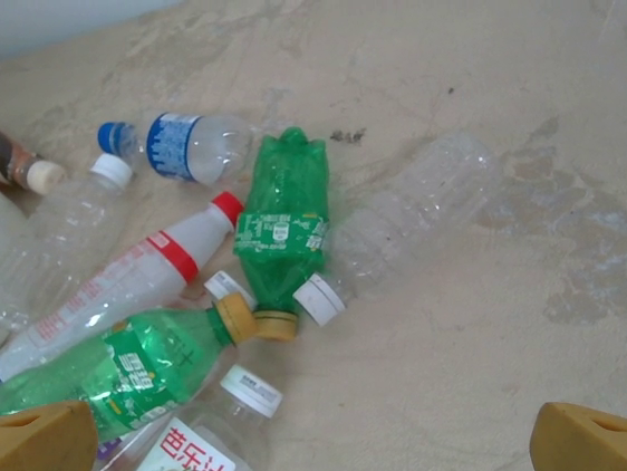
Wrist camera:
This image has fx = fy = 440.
> Locate the green bottle at (281, 218) first; is the red-banded bottle at (124, 280) on its left or right side in the image?
left
> Can you tell me whether moving the gripper 6 inches forward would bring its fingertips beyond the green bottle at (281, 218)? True or false?
false
